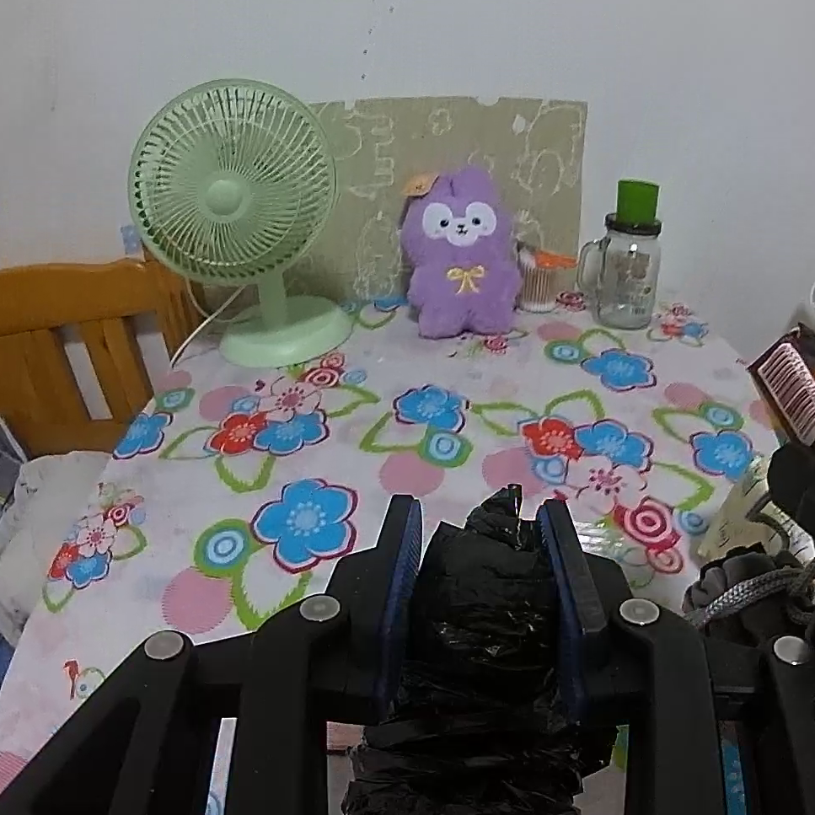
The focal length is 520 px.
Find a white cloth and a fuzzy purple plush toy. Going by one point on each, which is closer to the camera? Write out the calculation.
White cloth: pixel (53, 490), depth: about 48.5 cm
Fuzzy purple plush toy: pixel (456, 231), depth: about 60.7 cm
Compare the depths: 48.5 < 60.7
Closer to the camera: white cloth
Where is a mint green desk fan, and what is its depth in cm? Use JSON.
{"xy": [231, 170], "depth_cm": 41.3}
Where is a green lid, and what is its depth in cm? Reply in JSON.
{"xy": [638, 197], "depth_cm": 57.5}
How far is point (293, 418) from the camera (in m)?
0.48
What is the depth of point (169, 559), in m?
0.32
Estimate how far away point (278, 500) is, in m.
0.39
